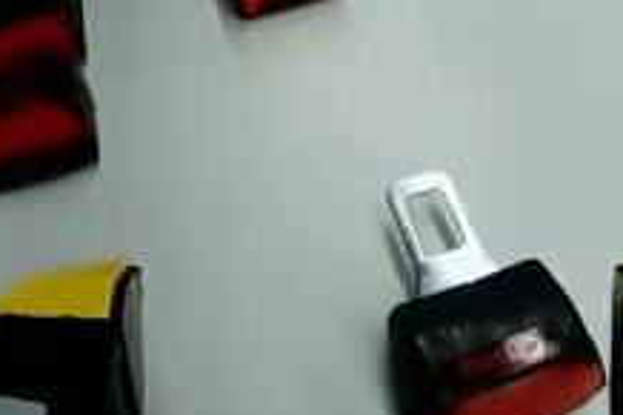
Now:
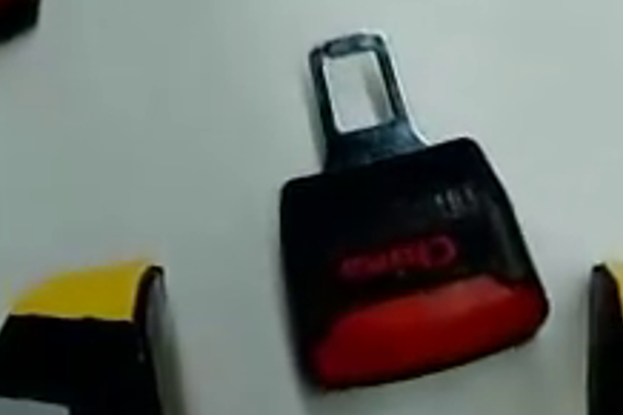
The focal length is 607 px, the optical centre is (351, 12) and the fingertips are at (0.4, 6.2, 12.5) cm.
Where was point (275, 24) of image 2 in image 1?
[340, 164]
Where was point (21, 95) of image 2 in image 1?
[96, 230]
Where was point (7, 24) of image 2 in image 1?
[70, 160]
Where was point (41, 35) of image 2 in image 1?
[103, 168]
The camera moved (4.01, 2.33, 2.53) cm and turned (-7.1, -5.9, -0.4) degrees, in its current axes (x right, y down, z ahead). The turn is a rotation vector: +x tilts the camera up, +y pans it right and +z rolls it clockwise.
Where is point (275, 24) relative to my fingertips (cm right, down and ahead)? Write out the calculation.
In image 1: (340, 164)
Lens distortion: small
Without the rotation = (340, 164) rotated by (7.1, 5.9, 0.4) degrees = (401, 87)
Parallax in x = 401 - 275 = 126 px
Pixels from centre = 401 - 351 = 50 px
Depth = (focal length × move right - pixels from centre × move ahead) / parallax = (607 × 4.01 - 50 × 2.53) / 126 = (2434.07 - 126.5) / 126 = 2307.57 / 126 = 18.3 cm
Right of the camera = (x - centre x) × depth / focal length = (275 - 351) × 18.3 / 607 = -2.3 cm
Down from the camera = (y - centre y) × depth / focal length = (24 - 12) × 18.3 / 607 = 0.4 cm
Offset = (right, down, depth) - fingertips = (-2.3, 0.4, 18.3) - (0.4, 6.2, 12.5) = (-2.7, -5.8, 5.8) cm
Would closing now pinch that exact spot? no
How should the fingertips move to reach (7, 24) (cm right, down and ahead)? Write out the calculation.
In image 1: (70, 160)
Lens distortion: too large to triangulate
Depth ≈ 19.1 cm
Right of the camera ≈ -12.2 cm
Down from the camera ≈ 0.4 cm
Offset = (right, down, depth) - fingertips = (-12.2, 0.4, 19.1) - (0.4, 6.2, 12.5) = (-12.6, -5.8, 6.6) cm
Would closing now pinch that exact spot? no
